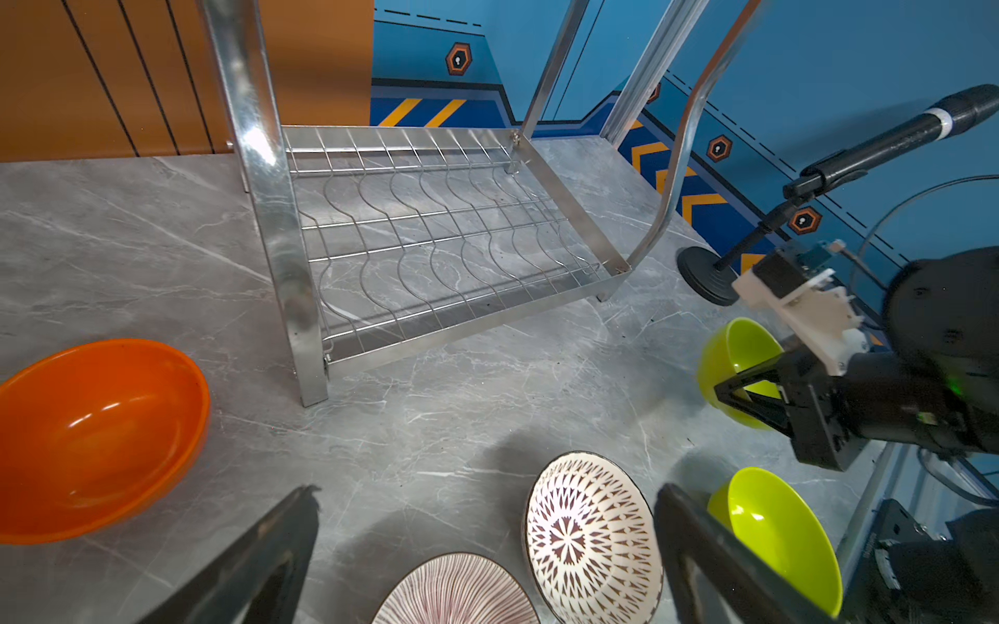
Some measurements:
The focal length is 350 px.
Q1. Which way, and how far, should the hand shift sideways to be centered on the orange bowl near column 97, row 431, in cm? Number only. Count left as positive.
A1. 25.6

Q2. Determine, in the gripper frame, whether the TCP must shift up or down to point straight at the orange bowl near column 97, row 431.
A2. down

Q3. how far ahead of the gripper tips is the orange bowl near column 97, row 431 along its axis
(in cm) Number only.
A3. 10.7

